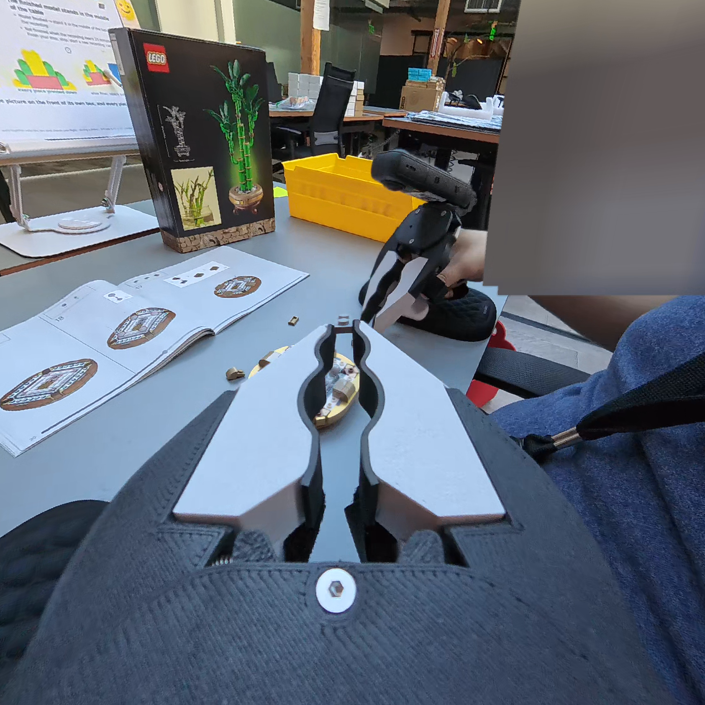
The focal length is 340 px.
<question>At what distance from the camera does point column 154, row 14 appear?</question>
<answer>145.7 inches</answer>
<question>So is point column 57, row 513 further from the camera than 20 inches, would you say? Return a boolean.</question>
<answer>False</answer>
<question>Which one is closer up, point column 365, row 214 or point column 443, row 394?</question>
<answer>Point column 443, row 394</answer>
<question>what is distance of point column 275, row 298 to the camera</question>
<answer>18.0 inches</answer>
